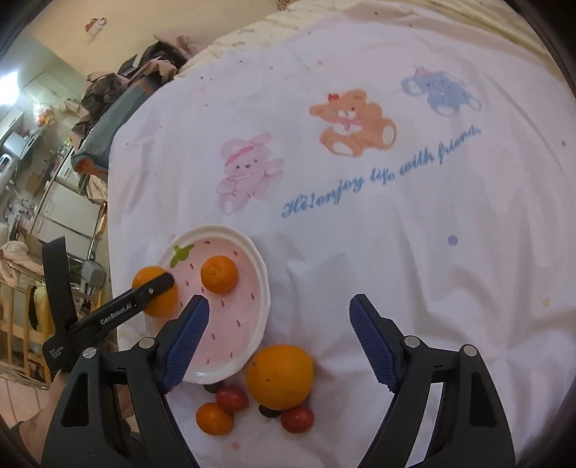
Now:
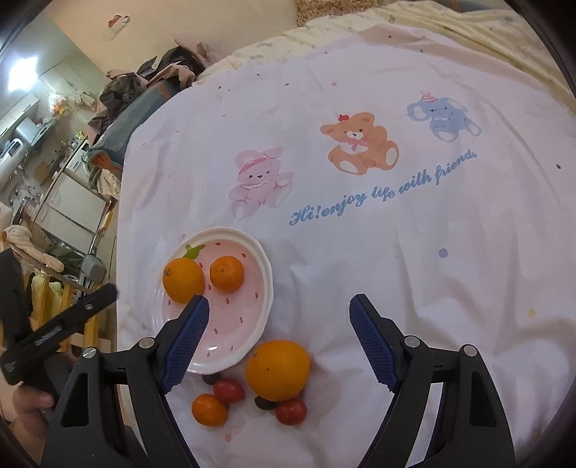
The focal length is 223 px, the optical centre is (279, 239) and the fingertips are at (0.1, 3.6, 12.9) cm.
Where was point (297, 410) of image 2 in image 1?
[303, 418]
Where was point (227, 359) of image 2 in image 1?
[227, 366]
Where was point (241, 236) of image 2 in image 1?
[231, 233]
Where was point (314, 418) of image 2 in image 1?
[322, 425]
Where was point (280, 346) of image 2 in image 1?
[281, 351]
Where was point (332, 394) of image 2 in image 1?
[339, 399]
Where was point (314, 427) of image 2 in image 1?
[322, 434]
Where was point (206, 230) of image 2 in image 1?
[193, 229]
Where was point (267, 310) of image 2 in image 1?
[265, 312]
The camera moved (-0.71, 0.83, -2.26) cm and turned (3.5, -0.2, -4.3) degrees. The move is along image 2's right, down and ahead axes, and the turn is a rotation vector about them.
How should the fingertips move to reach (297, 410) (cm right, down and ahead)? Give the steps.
In image 1: (303, 418)
Lens distortion: too large to triangulate
Estimated depth: about 15.7 cm
Right of the camera: about 1.7 cm
Down from the camera: about 15.5 cm
From the fingertips = (right, down, depth) - fingertips = (1.7, 15.5, 15.7) - (0.1, 3.6, 12.9) = (1.6, 11.9, 2.8) cm
Between the fingers? no
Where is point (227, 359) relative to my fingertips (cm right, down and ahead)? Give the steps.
In image 1: (227, 366)
Lens distortion: too large to triangulate
Estimated depth: about 21.3 cm
Right of the camera: about -5.6 cm
Down from the camera: about 13.1 cm
From the fingertips = (right, down, depth) - fingertips = (-5.6, 13.1, 21.3) - (0.1, 3.6, 12.9) = (-5.7, 9.5, 8.4) cm
Between the fingers? no
